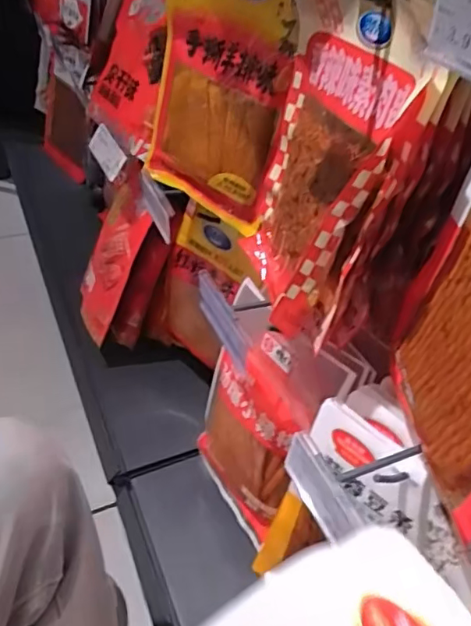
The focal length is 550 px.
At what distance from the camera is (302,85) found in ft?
1.46

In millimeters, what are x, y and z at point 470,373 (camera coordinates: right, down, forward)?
(143, 36, 333)

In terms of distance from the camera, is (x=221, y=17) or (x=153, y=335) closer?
(x=221, y=17)

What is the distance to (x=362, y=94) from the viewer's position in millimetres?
385

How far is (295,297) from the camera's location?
436 mm

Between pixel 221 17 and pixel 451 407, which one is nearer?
pixel 451 407

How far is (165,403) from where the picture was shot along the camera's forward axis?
2.576 feet

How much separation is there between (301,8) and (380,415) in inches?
13.45

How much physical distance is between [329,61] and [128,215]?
0.44m

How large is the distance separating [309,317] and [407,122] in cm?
18.2

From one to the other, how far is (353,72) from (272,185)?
0.443ft

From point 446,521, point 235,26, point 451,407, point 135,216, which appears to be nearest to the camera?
point 451,407

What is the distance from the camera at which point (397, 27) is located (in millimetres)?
348

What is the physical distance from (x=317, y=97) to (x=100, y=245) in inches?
19.17

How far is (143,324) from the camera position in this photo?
829 mm

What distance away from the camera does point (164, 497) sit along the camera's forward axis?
2.339 ft

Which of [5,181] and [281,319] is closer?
[281,319]

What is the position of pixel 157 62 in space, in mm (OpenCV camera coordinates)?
(-96, -311, 659)

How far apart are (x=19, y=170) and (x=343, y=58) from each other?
1275 mm

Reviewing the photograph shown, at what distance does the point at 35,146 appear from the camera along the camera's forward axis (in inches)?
53.41

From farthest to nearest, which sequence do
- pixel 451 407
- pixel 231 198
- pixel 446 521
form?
pixel 231 198 > pixel 446 521 > pixel 451 407

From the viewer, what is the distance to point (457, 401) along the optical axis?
0.34m

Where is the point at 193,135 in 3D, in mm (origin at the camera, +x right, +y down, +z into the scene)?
(-46, -193, 579)
